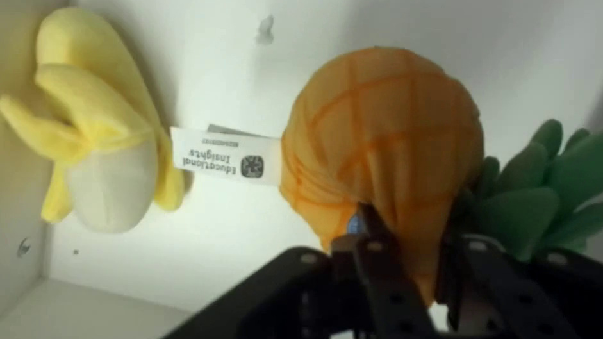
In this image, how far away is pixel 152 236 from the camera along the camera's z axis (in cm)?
32.9

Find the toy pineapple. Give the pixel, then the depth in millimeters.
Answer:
(384, 109), 152 millimeters

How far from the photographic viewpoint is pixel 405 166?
0.475 ft

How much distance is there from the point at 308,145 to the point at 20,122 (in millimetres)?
163

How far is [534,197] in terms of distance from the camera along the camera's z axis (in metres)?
0.15

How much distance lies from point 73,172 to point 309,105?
0.503 feet

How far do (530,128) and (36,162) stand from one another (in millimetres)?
306

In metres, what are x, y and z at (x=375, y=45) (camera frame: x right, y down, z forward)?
(0.044, -0.074, 0.278)

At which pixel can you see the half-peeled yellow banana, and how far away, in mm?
(102,122), 243 mm

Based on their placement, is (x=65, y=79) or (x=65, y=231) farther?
(x=65, y=231)

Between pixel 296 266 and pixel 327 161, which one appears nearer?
pixel 296 266

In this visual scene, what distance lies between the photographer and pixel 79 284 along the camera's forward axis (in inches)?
13.60

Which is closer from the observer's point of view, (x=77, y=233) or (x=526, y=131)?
(x=526, y=131)

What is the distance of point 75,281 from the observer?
344 mm

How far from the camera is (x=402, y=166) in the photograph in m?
0.14

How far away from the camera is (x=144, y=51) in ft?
0.93

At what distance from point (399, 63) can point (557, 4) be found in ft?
0.54

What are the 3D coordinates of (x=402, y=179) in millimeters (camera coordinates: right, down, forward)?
(31, 3, 143)

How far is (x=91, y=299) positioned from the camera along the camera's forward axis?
0.34m
